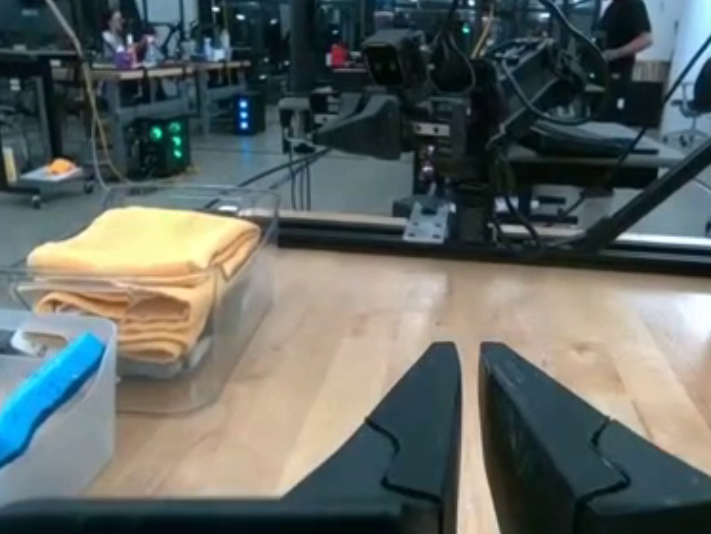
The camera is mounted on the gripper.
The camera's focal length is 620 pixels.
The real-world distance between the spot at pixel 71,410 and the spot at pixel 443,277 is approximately 0.440 metres.
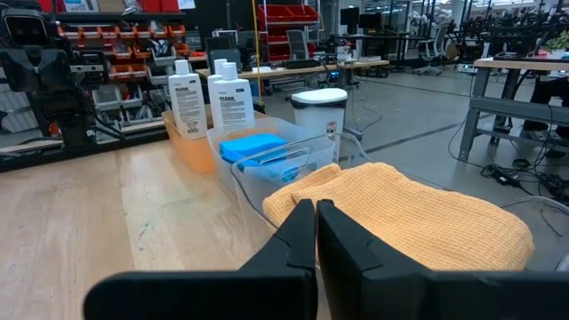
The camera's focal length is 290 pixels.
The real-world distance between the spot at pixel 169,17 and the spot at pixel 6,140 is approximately 2.068 metres.
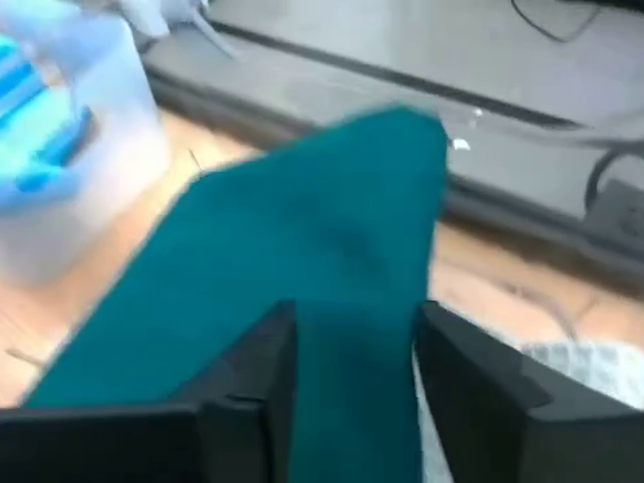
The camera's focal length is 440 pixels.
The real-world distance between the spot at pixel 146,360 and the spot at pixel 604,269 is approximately 0.199 metres.
